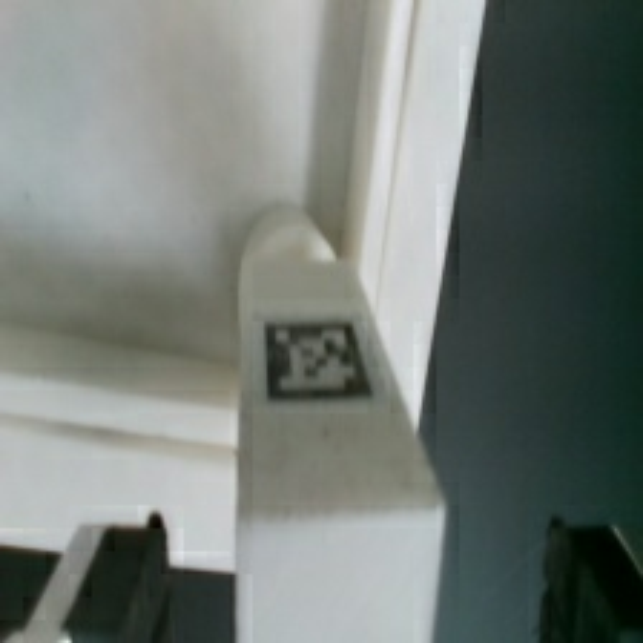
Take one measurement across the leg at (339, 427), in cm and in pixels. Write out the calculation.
Real size ≈ 2.9 cm
Opposite edges: (239, 427), (411, 427)
Apparent size = 411 - 239 = 172 px
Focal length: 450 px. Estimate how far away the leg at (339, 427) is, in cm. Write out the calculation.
Distance = focal length · real size / apparent size = 450 · 2.9 / 172 = 7.6 cm
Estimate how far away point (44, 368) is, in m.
0.128
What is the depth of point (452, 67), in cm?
13.7
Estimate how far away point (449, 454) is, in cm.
19.2
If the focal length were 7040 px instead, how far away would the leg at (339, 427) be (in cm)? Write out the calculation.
Distance = focal length · real size / apparent size = 7040 · 2.9 / 172 = 118.7 cm
